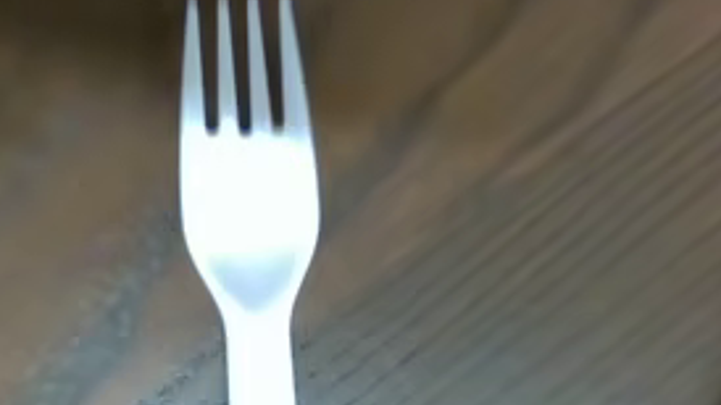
**Report the point-to-point distance between the spot at (148,48) and the spot at (306,185). (Unit: millimeters) Leave out the unit.**
38

**Checking: how far is the spot at (377,314) from my camera right now, in millimeters? Leave out the unit.**
166

**Compute the depth of the spot at (606,298) in camera coordinates. (Unit: millimeters) Leave out the unit.**
172

**The spot at (632,88) is how far from the camera, in millimeters? Leave out the unit.**
168

**i need the depth for the spot at (511,298)
(Unit: millimeters) Leave out the unit.**
170

**Estimate depth: the spot at (148,48). (Unit: millimeters) Leave out the unit.**
154

**The spot at (511,298) from the spot at (714,356), distance, in millimeters? Leave out the unit.**
43

